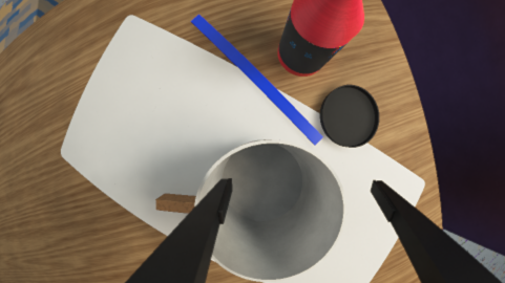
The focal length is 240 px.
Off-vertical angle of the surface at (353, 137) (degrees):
90
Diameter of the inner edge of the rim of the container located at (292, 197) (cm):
11.0
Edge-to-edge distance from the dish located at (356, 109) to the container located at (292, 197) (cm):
5.0
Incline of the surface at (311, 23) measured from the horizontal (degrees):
62
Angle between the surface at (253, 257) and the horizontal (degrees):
90
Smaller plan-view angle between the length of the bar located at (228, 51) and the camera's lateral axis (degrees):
45
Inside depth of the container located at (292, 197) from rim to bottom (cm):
13.9
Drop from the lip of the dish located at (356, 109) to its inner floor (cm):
1.1
